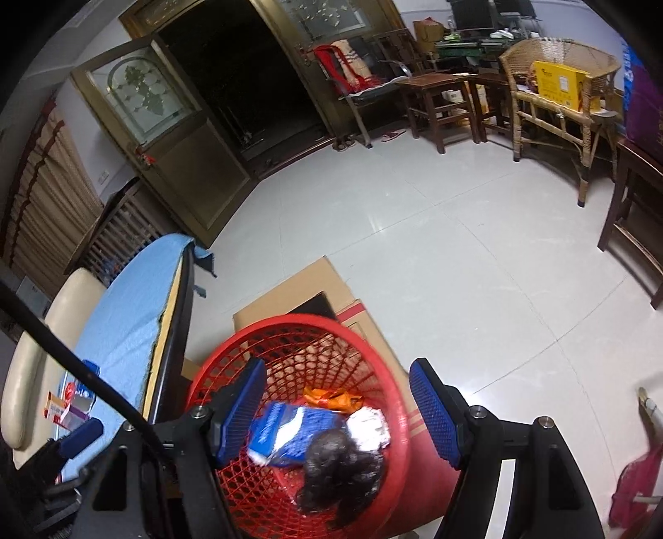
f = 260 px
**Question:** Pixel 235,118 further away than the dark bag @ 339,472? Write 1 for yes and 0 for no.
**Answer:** 1

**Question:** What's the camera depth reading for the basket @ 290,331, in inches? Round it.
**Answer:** 10

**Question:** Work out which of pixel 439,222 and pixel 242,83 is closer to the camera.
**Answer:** pixel 439,222

